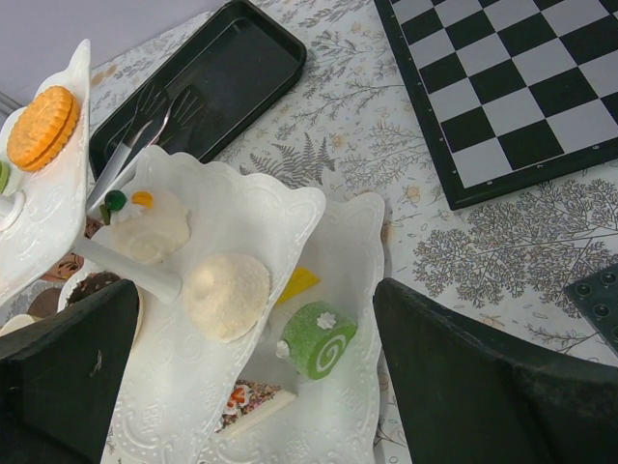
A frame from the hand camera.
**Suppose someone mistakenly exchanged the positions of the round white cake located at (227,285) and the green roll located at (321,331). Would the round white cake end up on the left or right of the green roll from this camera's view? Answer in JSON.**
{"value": "right"}

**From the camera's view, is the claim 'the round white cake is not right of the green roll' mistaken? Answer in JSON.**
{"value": "no"}

